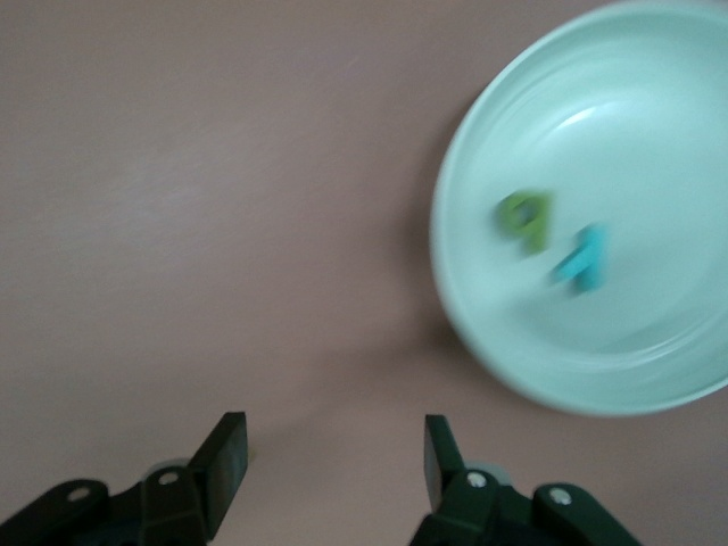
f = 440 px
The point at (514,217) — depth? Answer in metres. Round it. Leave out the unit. 0.23
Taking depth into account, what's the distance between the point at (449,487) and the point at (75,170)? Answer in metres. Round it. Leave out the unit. 0.25
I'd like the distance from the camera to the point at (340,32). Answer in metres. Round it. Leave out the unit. 0.22
